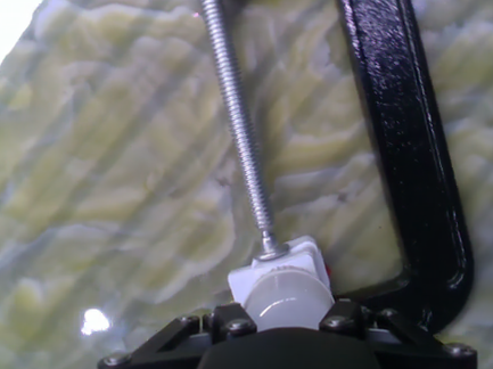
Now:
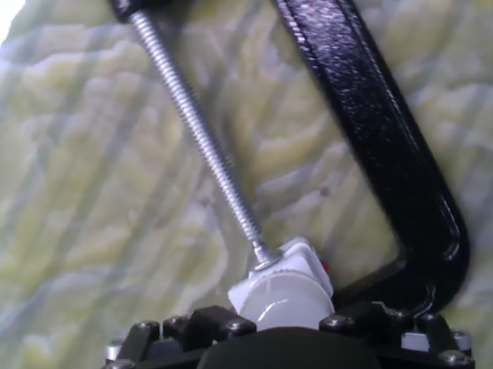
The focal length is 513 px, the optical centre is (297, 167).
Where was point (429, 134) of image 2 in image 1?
[458, 165]
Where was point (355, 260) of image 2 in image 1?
[358, 269]
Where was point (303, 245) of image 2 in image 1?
[311, 244]
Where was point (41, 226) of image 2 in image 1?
[60, 170]
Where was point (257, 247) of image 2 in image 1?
[266, 237]
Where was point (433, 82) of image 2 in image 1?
[473, 115]
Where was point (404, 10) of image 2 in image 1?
[463, 41]
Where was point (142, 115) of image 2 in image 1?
[183, 84]
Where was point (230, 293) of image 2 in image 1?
[230, 276]
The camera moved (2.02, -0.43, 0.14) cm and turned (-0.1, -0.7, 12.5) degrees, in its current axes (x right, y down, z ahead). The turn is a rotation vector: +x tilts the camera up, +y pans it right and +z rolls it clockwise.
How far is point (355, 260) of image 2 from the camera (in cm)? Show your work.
Same point in image 1: (358, 269)
Lens distortion: small
Without the rotation = (358, 269) rotated by (0.1, 0.7, -12.5) degrees = (385, 252)
Shift in x = 385 - 355 = 30 px
Pixels from centre = 385 - 297 = 88 px
Depth = (focal length × move right - pixels from centre × move ahead) / shift = (513 × 2.02 - 88 × 0.14) / 30 = (1036.26 - 12.32) / 30 = 1023.94 / 30 = 34.1 cm
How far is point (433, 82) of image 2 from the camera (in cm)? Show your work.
Same point in image 1: (473, 115)
Lens distortion: small
Without the rotation = (473, 115) rotated by (0.1, 0.7, -12.5) degrees = (464, 76)
Shift in x = 464 - 433 = 31 px
Pixels from centre = 464 - 297 = 167 px
Depth = (focal length × move right - pixels from centre × move ahead) / shift = (513 × 2.02 - 167 × 0.14) / 31 = (1036.26 - 23.38) / 31 = 1012.88 / 31 = 32.7 cm
